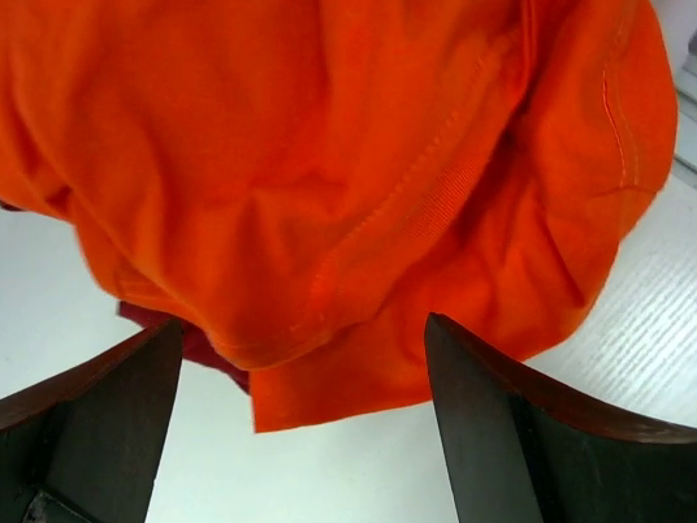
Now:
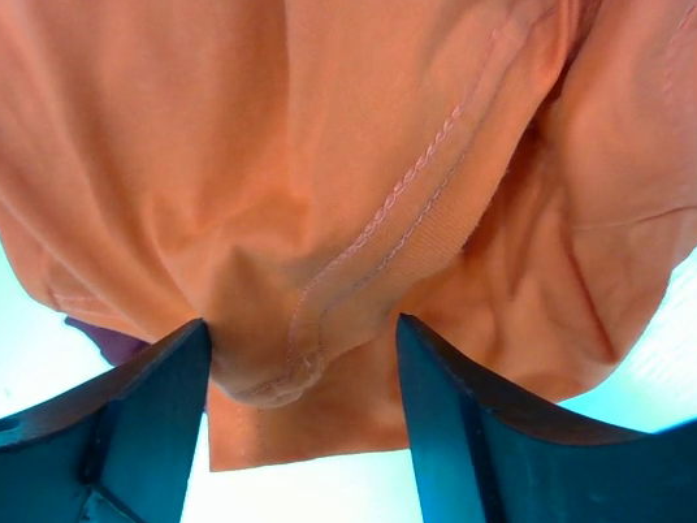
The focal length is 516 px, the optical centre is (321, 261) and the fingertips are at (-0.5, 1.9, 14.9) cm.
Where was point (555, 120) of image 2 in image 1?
[525, 128]
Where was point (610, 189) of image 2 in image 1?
[569, 175]
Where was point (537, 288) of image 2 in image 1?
[520, 256]
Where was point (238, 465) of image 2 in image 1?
[278, 426]
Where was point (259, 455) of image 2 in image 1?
[295, 417]
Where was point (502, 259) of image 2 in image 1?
[492, 239]
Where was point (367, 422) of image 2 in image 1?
[385, 381]
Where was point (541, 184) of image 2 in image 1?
[517, 179]
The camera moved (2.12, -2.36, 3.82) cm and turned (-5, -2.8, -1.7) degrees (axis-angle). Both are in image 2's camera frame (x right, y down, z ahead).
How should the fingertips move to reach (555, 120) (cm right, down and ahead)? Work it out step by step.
In image 1: (525, 128)
Lens distortion: small
Without the rotation = (525, 128) rotated by (5, 2.8, 1.7) degrees = (566, 82)
Disparity in y = 82 - 120 = -38 px
Pixels from centre = 82 - 261 = -179 px
Depth = (focal length · move down - pixels from centre · move ahead) / disparity = (516 · (-2.36) - (-179) · 3.82) / (-38) = (-1217.76 - (-683.78)) / (-38) = -533.98 / (-38) = 14.1 cm
Right of the camera = (x - centre x) · depth / focal length = (555 - 321) · 14.1 / 516 = 6.4 cm
Down from the camera = (y - centre y) · depth / focal length = (120 - 261) · 14.1 / 516 = -3.9 cm
Offset = (right, down, depth) - fingertips = (6.4, -3.9, 14.1) - (-0.5, 1.9, 14.9) = (6.9, -5.8, -0.8) cm
Would the fingertips close on that exact spot? no
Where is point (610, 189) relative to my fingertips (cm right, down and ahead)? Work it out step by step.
In image 1: (569, 175)
Lens distortion: small
Without the rotation = (569, 175) rotated by (5, 2.8, 1.7) degrees = (609, 133)
Disparity in y = 133 - 189 = -56 px
Pixels from centre = 133 - 261 = -128 px
Depth = (focal length · move down - pixels from centre · move ahead) / disparity = (516 · (-2.36) - (-128) · 3.82) / (-56) = (-1217.76 - (-488.96)) / (-56) = -728.8 / (-56) = 13.0 cm
Right of the camera = (x - centre x) · depth / focal length = (610 - 321) · 13.0 / 516 = 7.3 cm
Down from the camera = (y - centre y) · depth / focal length = (189 - 261) · 13.0 / 516 = -1.8 cm
Offset = (right, down, depth) - fingertips = (7.3, -1.8, 13.0) - (-0.5, 1.9, 14.9) = (7.8, -3.7, -1.9) cm
Would the fingertips close on that exact spot? no
